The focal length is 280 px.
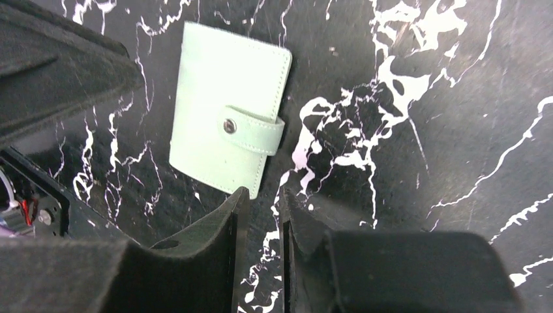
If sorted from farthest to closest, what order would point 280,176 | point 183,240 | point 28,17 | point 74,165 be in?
point 74,165, point 280,176, point 28,17, point 183,240

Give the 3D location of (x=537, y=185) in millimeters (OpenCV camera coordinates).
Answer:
(132, 13, 142)

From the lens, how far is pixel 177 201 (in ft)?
0.813

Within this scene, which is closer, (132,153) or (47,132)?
(132,153)

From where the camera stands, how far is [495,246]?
3.2 centimetres

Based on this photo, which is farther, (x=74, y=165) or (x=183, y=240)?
(x=74, y=165)

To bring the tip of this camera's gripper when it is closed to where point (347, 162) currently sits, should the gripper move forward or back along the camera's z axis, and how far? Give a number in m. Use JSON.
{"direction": "forward", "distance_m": 0.028}

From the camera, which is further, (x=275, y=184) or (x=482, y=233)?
(x=275, y=184)

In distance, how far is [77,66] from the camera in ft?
0.404

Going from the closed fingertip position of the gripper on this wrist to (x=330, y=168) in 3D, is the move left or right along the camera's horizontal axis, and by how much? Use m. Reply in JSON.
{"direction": "right", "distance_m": 0.042}

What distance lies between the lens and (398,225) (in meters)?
0.176

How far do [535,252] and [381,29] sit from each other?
0.477 feet

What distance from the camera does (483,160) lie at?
0.148 meters

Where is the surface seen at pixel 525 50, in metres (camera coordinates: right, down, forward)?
(0.115, -0.050, 0.129)

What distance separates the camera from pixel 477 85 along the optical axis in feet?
0.459

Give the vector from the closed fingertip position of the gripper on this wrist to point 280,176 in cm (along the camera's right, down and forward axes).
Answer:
(1.0, -0.6, 5.0)

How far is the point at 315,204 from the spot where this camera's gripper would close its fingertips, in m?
0.058

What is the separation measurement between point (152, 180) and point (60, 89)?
140 millimetres

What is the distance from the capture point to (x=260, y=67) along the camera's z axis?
0.176 m

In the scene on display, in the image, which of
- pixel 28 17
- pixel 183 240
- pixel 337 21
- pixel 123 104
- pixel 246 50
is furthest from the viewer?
pixel 123 104

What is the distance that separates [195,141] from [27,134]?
10.0cm

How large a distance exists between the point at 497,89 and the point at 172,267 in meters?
0.164

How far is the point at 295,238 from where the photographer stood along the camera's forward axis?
0.080 meters

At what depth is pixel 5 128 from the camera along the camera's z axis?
11.5 cm

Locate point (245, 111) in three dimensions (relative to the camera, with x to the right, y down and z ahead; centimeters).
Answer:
(-2.1, -3.2, 18.5)

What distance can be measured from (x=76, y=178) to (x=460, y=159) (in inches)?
13.67

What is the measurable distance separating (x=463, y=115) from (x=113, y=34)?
25.3cm
